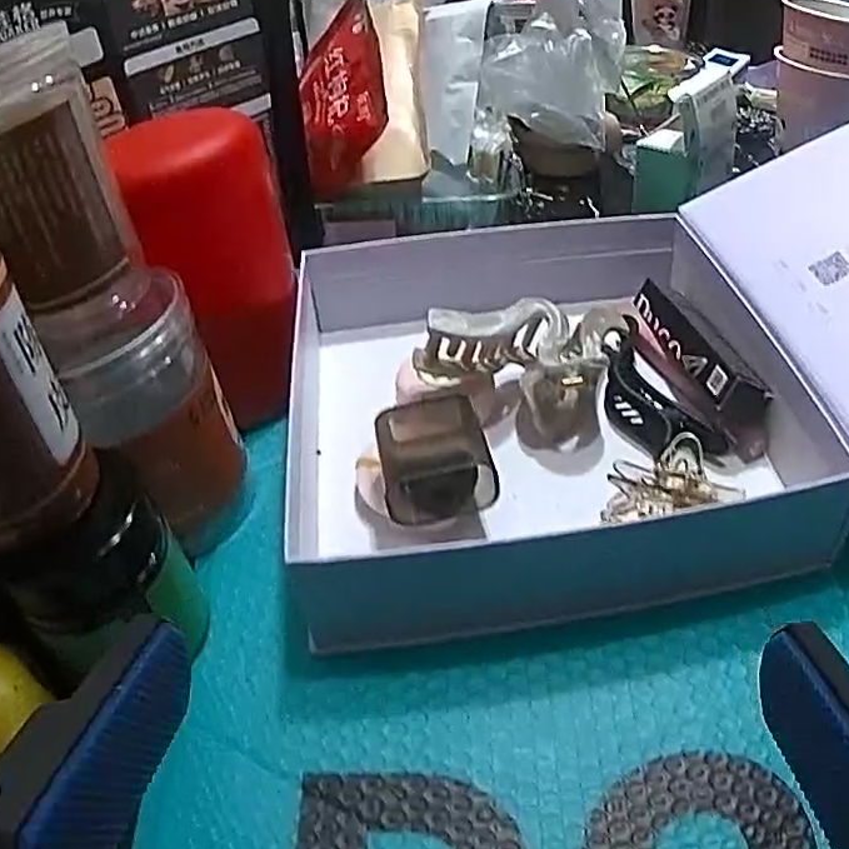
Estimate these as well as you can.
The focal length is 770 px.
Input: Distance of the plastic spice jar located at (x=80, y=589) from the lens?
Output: 0.241 meters.
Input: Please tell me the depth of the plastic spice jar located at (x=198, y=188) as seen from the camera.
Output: 0.319 meters.
